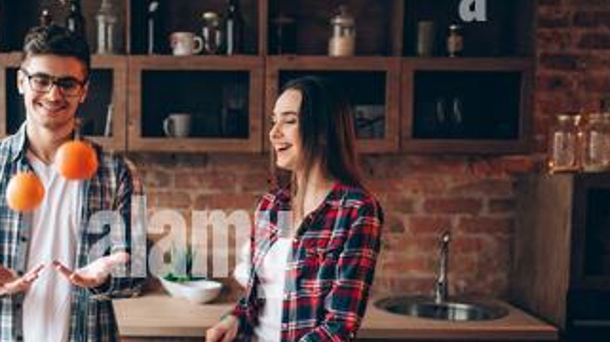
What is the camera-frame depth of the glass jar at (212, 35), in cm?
339.6
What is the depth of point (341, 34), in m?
3.36
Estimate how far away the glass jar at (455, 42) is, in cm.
337.5
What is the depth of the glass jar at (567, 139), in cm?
341.6
